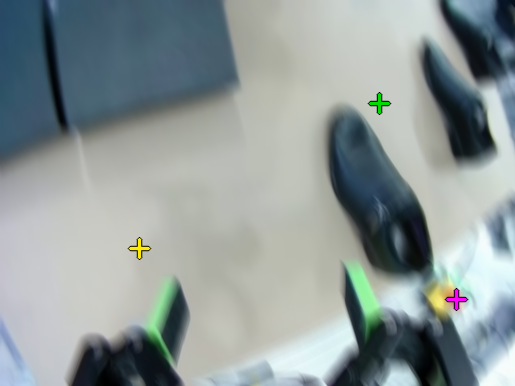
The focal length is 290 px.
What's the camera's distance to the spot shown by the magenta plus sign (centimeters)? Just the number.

56.1

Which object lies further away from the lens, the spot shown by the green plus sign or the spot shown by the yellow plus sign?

spot shown by the green plus sign

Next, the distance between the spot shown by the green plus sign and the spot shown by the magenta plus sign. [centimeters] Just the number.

49.9

